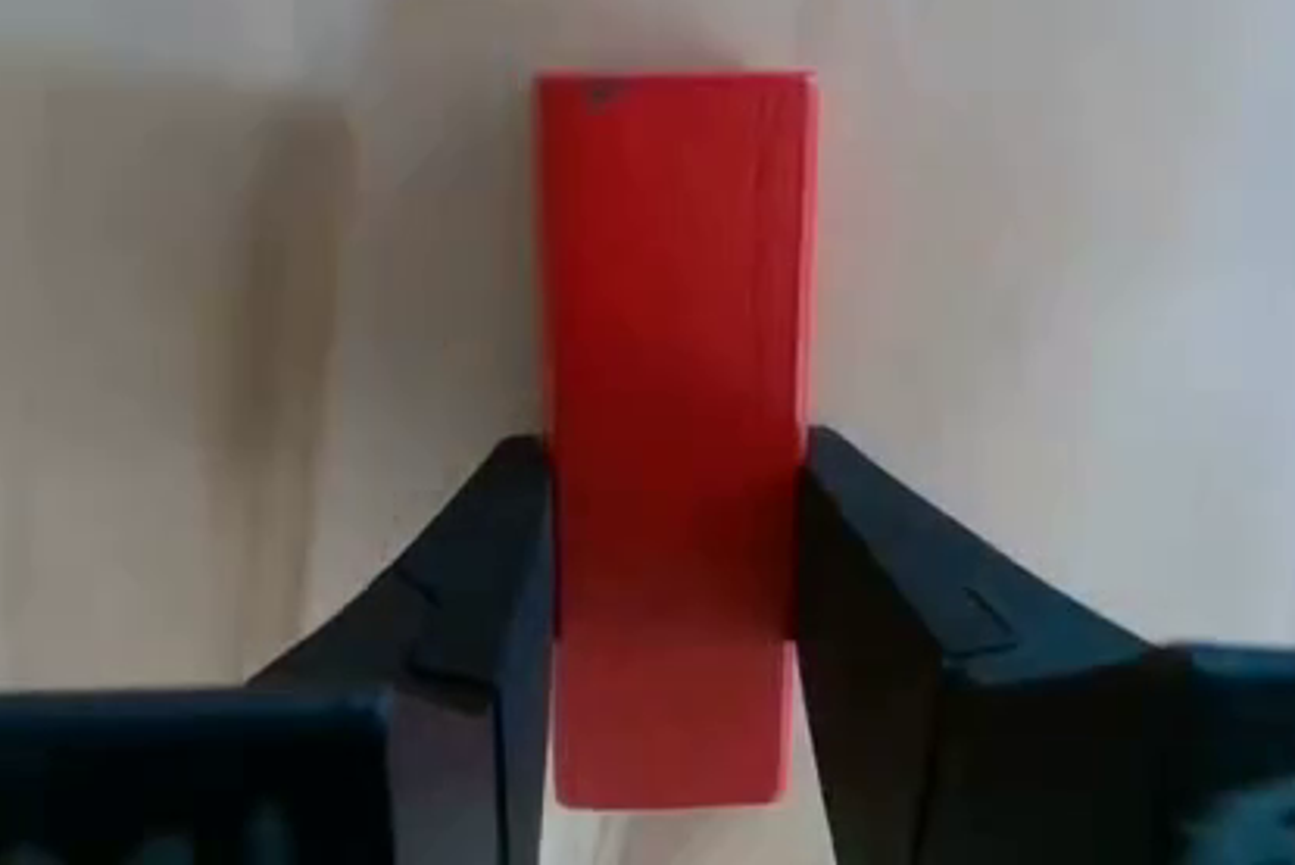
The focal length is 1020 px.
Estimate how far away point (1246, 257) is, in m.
0.106
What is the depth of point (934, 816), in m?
0.062
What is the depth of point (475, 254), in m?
0.104
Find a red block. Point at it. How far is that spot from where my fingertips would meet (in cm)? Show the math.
Where the fingertips would meet: pixel (659, 480), depth ~ 10.9 cm
Red block: pixel (672, 151), depth ~ 8.9 cm
Forward = object depth - fingertip depth = 8.9 - 10.9 = -2.0 cm
Right of the fingertips ~ -0.1 cm
Down from the fingertips ~ -3.2 cm
Distance = sqrt(forward**2 + right**2 + down**2) = sqrt((-2.0)**2 + (-0.1)**2 + (-3.2)**2) = 3.8 cm
